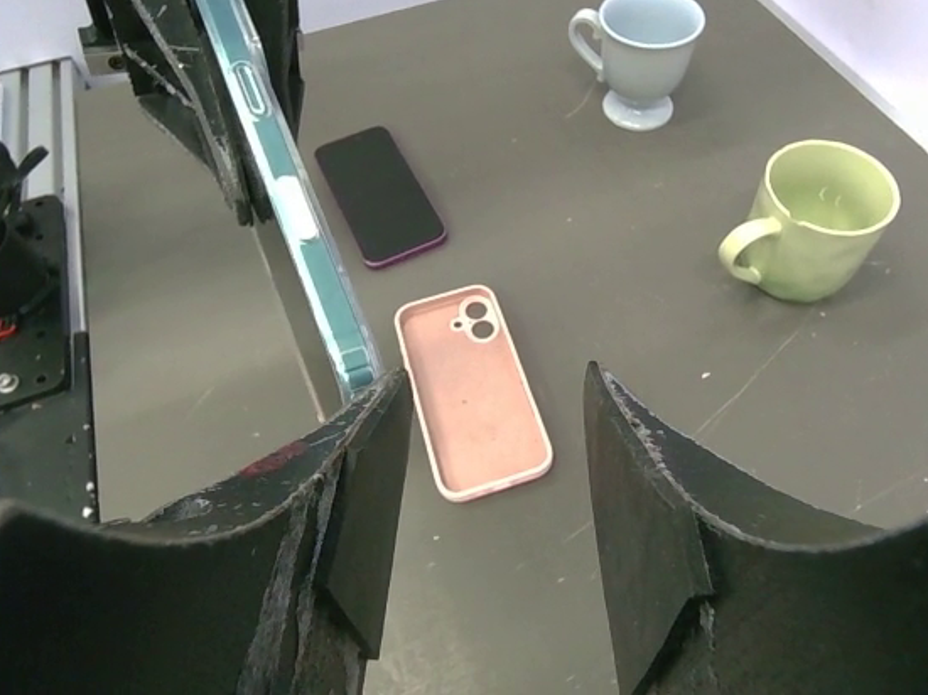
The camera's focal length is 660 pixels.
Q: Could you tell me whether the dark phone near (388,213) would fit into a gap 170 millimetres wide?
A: Yes.
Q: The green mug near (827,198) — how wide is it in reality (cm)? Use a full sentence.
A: The true width of the green mug near (827,198) is 8.3 centimetres.
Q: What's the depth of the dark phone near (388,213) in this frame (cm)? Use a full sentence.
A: The estimated depth of the dark phone near (388,213) from the camera is 54.1 centimetres.
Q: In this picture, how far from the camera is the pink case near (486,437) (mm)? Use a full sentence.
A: The pink case near (486,437) has a depth from the camera of 434 millimetres.
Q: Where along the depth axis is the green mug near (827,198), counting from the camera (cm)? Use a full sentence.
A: The estimated depth of the green mug near (827,198) from the camera is 48.5 centimetres.
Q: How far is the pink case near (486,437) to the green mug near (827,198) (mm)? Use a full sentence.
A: The pink case near (486,437) and the green mug near (827,198) are 303 millimetres apart.
